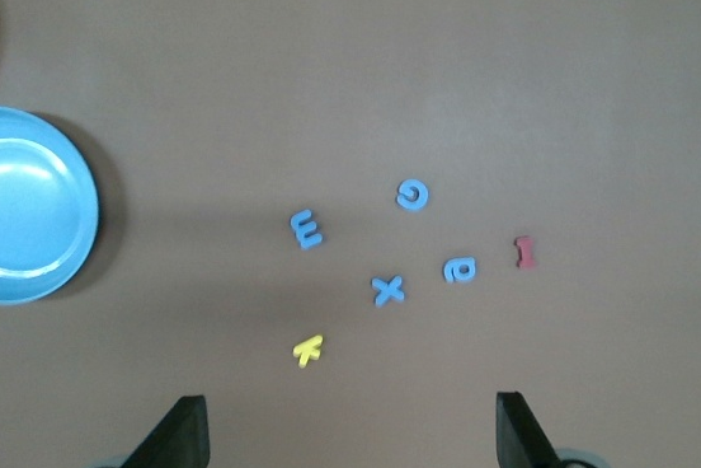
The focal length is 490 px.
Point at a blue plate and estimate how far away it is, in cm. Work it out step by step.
Location: (36, 193)
Edges: (37, 117), (37, 298)
Apparent span = 298 - 117 = 181 px
True span ~ 18.3 cm
Depth = focal length * true span / apparent span = 490 * 18.3 / 181 = 49.5 cm
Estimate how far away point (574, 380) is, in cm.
53.5
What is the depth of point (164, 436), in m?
0.122
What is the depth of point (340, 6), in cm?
49.3
